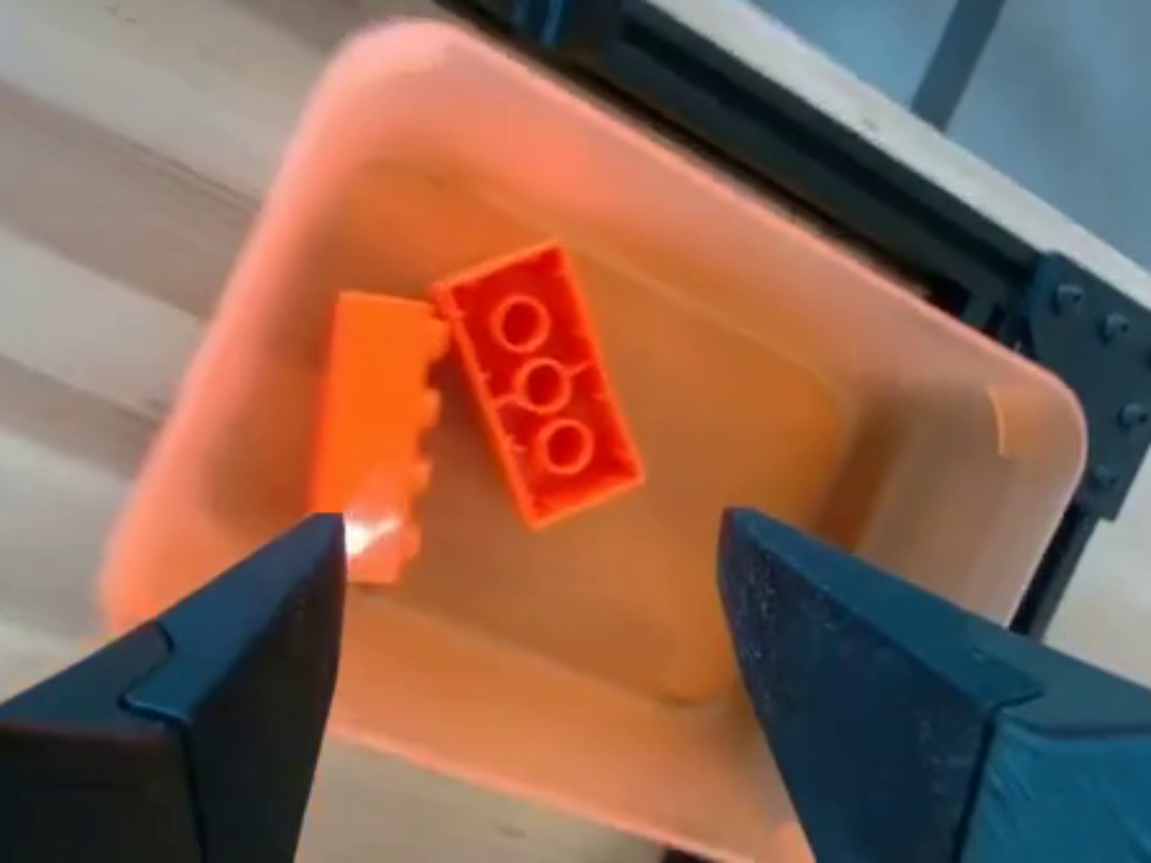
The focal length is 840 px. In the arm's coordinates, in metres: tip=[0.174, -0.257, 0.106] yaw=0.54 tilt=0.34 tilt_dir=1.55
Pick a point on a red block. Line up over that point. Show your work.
Red block: at (511, 305)
Going straight down, the gripper lands at: (435, 450)
Error right in the image ≈ 0.018 m
Error up in the image ≈ 0.034 m
Image right, in the arm's axes = (cos(yaw), sin(yaw)) = (cos(0.54), sin(0.54)) = (0.858, 0.514)
Image up, in the arm's axes = (-sin(yaw), cos(yaw)) = (-0.514, 0.858)
Move = error right * image right + error up * image up = 0.018 * (0.858, 0.514) + 0.034 * (-0.514, 0.858) = (-0.002, 0.038) m
Target = tip + move = (0.174, -0.257) + (-0.002, 0.038) = (0.172, -0.219) m
Distance to move = sqrt((-0.002)^2 + 0.038^2) = 0.038 m
Lined up before the move (within 0.02 m)? 0.038 >= 0.02, so no
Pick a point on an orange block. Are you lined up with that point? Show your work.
Orange block: at (379, 403)
Going straight down, the gripper lands at: (435, 450)
Error right in the image ≈ -0.014 m
Error up in the image ≈ 0.012 m
Image right, in the arm's axes = (cos(yaw), sin(yaw)) = (cos(0.54), sin(0.54)) = (0.858, 0.514)
Image up, in the arm's axes = (-sin(yaw), cos(yaw)) = (-0.514, 0.858)
Move = error right * image right + error up * image up = -0.014 * (0.858, 0.514) + 0.012 * (-0.514, 0.858) = (-0.018, 0.003) m
Target = tip + move = (0.174, -0.257) + (-0.018, 0.003) = (0.156, -0.254) m
Distance to move = sqrt((-0.018)^2 + 0.003^2) = 0.018 m
Lined up (within 0.02 m)? 0.018 < 0.02, so yes
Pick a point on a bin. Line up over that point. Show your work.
Bin: at (825, 408)
Going straight down, the gripper lands at: (435, 450)
Error right in the image ≈ 0.122 m
Error up in the image ≈ 0.006 m
Image right, in the arm's axes = (cos(yaw), sin(yaw)) = (cos(0.54), sin(0.54)) = (0.858, 0.514)
Image up, in the arm's axes = (-sin(yaw), cos(yaw)) = (-0.514, 0.858)
Move = error right * image right + error up * image up = 0.122 * (0.858, 0.514) + 0.006 * (-0.514, 0.858) = (0.102, 0.068) m
Target = tip + move = (0.174, -0.257) + (0.102, 0.068) = (0.276, -0.189) m
Distance to move = sqrt(0.102^2 + 0.068^2) = 0.123 m
Lined up before the move (within 0.02 m)? 0.123 >= 0.02, so no
